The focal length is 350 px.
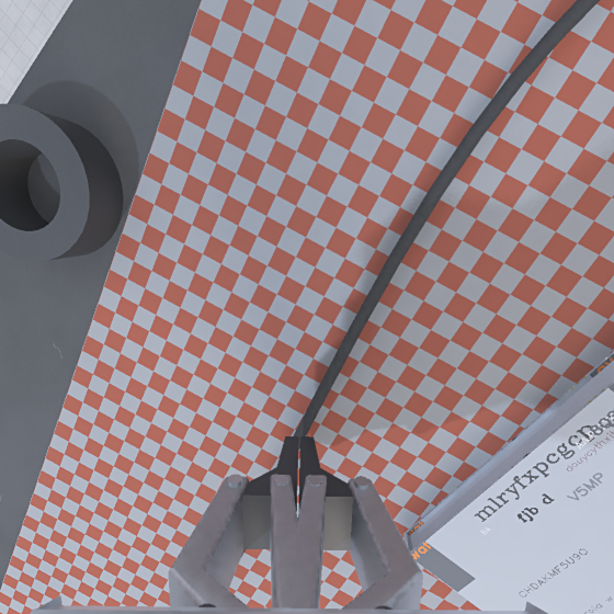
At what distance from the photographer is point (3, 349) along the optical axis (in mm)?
172

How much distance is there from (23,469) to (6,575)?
82mm

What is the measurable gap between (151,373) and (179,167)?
0.09 metres

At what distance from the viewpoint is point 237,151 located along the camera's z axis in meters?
0.13

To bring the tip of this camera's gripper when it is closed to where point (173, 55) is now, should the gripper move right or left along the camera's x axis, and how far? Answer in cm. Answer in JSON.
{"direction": "left", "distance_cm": 4.5}

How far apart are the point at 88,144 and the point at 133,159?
0.01 m

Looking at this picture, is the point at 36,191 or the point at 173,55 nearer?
the point at 173,55

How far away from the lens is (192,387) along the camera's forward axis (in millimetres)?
162

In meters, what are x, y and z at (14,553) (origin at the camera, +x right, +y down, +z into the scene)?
(-0.170, 0.144, 0.206)

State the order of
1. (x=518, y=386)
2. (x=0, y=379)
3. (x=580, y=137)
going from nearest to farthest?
(x=580, y=137)
(x=518, y=386)
(x=0, y=379)

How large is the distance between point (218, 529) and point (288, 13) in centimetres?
16.3

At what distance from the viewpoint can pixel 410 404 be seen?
0.15 metres

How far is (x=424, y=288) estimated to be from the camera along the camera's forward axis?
0.14 m

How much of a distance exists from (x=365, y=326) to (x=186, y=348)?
79 millimetres

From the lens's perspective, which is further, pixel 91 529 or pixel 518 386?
pixel 91 529

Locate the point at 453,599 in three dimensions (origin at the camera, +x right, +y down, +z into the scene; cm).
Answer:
(7.1, 14.1, 17.0)

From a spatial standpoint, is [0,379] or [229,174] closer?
[229,174]

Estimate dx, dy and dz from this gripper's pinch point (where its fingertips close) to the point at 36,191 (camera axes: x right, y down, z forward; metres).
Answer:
(-0.111, -0.111, 0.004)

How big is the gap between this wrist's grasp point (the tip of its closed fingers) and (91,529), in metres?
0.14

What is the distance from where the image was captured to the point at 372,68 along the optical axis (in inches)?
4.75

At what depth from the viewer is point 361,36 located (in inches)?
4.67

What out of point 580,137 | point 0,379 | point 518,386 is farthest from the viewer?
point 0,379

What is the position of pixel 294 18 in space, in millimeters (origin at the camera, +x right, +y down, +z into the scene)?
(-4, -98, 120)

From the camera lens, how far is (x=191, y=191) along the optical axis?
0.458 feet

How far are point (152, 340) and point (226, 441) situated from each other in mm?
58

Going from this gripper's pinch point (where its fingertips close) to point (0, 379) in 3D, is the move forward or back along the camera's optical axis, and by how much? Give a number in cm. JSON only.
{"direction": "forward", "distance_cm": 3.1}

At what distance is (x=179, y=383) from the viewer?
0.16m
